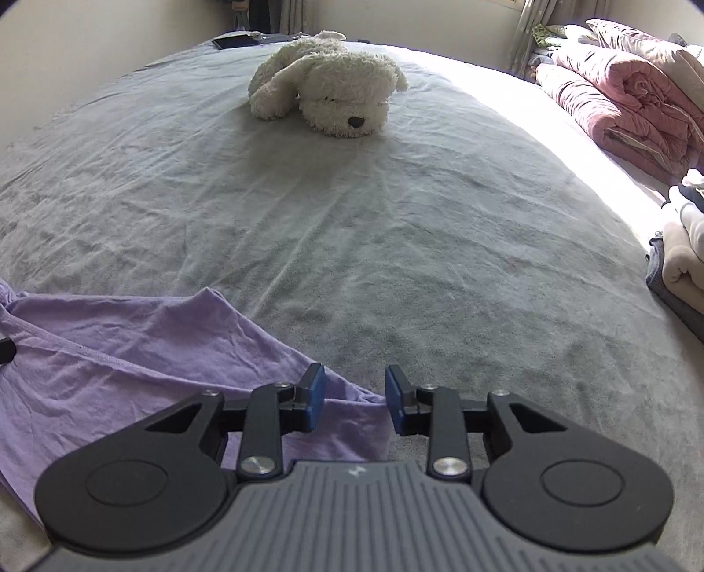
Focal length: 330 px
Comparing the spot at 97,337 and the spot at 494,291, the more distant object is the spot at 494,291.
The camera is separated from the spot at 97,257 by 217 millimetres.
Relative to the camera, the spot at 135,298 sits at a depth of 188 millimetres.
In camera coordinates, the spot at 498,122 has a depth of 522 millimetres.
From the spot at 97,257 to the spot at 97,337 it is 93 millimetres.
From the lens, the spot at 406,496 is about 49 millimetres away.
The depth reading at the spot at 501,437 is 67 millimetres.
